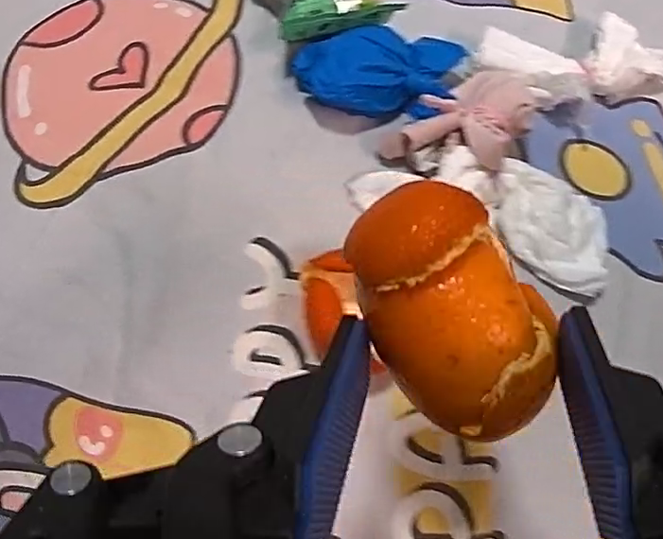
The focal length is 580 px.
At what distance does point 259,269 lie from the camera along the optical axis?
269 millimetres

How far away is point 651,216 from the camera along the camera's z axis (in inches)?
11.90

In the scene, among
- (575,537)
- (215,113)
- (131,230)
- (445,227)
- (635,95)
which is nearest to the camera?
(445,227)

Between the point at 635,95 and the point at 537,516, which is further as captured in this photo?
the point at 635,95

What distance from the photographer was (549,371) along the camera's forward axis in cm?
11.1

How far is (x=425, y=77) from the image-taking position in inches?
11.75

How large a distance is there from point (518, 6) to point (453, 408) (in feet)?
1.143

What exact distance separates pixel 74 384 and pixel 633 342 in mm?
270

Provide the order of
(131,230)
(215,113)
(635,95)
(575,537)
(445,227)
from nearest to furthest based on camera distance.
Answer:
(445,227) → (575,537) → (131,230) → (215,113) → (635,95)

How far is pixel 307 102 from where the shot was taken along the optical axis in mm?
312

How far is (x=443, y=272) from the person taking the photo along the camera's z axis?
0.109 m

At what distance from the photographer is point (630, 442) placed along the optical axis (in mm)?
72

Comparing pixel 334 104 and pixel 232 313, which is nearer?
pixel 232 313

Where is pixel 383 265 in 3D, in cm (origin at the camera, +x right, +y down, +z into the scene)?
(1.0, -0.1, 11.1)

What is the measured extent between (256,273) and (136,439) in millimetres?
94

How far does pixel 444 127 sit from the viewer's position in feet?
0.912

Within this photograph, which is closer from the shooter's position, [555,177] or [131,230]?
[131,230]

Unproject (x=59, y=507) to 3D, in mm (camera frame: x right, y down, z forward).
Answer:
(-39, 33, 69)

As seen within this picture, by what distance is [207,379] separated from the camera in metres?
0.246

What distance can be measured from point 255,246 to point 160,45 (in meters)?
0.147

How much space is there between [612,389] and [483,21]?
0.336 meters

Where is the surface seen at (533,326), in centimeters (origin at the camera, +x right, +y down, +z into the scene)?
(4.0, 1.2, 11.2)

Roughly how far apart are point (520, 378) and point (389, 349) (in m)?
0.026
